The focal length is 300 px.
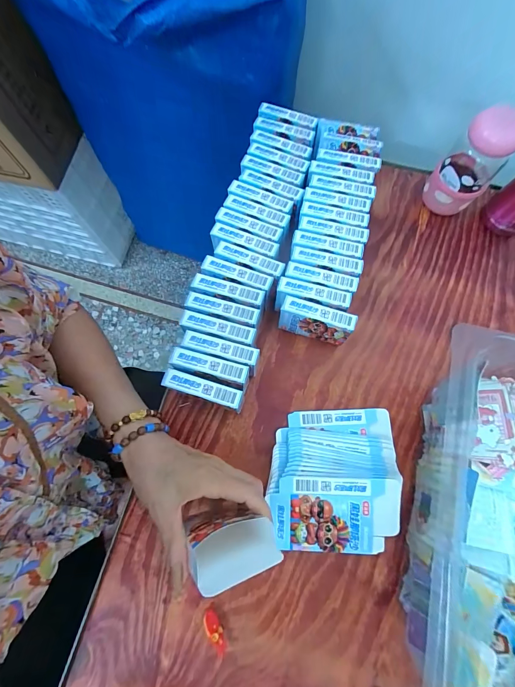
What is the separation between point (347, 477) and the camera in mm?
336

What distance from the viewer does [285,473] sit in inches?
13.43

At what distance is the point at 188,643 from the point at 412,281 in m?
0.533

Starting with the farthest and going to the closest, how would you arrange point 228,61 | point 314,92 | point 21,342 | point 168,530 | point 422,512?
point 314,92
point 228,61
point 422,512
point 168,530
point 21,342

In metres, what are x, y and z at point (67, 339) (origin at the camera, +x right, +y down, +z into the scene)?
(-0.210, -0.004, 0.333)

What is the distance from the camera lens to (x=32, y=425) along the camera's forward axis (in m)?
0.244

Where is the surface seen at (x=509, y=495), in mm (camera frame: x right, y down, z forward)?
(255, 154, 305)

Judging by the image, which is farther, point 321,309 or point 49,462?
point 321,309

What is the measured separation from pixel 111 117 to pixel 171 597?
0.920 meters

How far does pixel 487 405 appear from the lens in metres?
0.322

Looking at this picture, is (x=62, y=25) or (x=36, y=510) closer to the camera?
(x=36, y=510)

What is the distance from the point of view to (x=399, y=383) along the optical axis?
1.339 feet

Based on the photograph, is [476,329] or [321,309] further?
[321,309]

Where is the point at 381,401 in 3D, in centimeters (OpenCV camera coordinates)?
(16.5, 7.7, 40.0)

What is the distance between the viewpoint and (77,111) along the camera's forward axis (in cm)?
70.9

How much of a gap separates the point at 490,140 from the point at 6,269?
537mm

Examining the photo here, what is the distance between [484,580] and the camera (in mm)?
292

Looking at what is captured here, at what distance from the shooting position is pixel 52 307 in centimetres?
31.9

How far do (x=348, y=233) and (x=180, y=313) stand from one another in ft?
2.704

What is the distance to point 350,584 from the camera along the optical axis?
1.122 ft

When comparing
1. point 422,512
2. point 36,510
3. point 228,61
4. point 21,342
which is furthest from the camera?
point 228,61

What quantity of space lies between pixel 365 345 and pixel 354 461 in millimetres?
155

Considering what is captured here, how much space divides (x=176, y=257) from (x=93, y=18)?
0.758 meters
